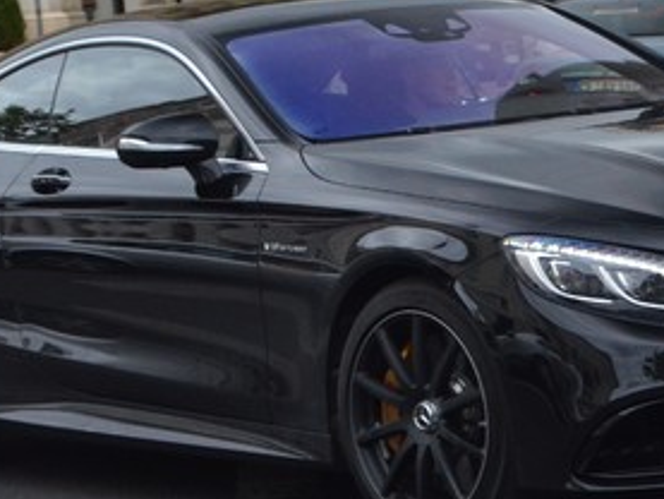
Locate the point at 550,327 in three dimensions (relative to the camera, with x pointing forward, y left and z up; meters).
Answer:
(6.53, -0.50, -0.18)

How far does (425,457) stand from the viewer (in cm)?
692

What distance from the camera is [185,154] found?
24.7 feet

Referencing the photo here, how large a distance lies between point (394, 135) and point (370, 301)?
0.61 m

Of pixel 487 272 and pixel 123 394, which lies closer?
pixel 487 272

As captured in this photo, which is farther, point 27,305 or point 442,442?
point 27,305

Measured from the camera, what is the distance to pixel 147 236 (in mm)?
7811

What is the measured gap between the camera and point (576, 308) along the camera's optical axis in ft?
21.4

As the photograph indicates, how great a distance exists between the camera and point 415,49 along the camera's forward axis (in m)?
7.90

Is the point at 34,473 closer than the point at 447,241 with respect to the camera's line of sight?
No

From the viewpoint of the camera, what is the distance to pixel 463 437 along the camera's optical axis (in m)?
6.82

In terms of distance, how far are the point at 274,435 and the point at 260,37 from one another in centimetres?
119

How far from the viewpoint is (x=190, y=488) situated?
8415 mm

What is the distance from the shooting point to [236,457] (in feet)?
24.9

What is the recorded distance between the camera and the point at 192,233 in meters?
7.64

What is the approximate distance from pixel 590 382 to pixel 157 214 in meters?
1.73

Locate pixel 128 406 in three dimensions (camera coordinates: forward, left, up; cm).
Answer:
(802, 57, -44)

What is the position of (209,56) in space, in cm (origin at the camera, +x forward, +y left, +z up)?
(789, 34, 53)

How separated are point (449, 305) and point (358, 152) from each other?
2.42 ft

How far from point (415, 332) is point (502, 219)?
0.37 meters

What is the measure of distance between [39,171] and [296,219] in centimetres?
134
